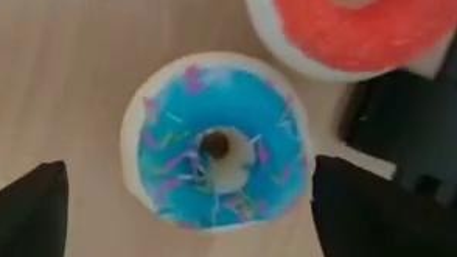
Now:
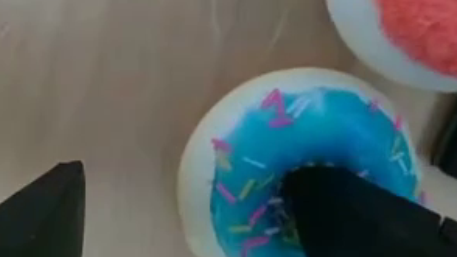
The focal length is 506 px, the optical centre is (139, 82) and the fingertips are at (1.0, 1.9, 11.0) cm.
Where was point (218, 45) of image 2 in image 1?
[166, 38]
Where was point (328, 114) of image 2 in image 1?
[233, 86]
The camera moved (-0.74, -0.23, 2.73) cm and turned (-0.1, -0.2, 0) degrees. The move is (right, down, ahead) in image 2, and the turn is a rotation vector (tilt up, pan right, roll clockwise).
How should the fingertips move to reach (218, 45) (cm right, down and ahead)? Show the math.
In image 1: (166, 38)
Lens distortion: small
Corrected for the turn = (166, 38) rotated by (0.1, 0.2, 0) degrees = (168, 37)
Parallax in x = 168 - 218 = -50 px
Pixels from centre = 168 - 139 = 29 px
Depth = (focal length * move right - pixels from centre * move ahead) / parallax = (506 * (-0.74) - 29 * 2.73) / (-50) = (-374.44 - 79.17) / (-50) = -453.61 / (-50) = 9.1 cm
Right of the camera = (x - centre x) * depth / focal length = (218 - 139) * 9.1 / 506 = 1.4 cm
Down from the camera = (y - centre y) * depth / focal length = (45 - 82) * 9.1 / 506 = -0.7 cm
Offset = (right, down, depth) - fingertips = (1.4, -0.7, 9.1) - (1.0, 1.9, 11.0) = (0.4, -2.6, -1.9) cm
Between the fingers? no
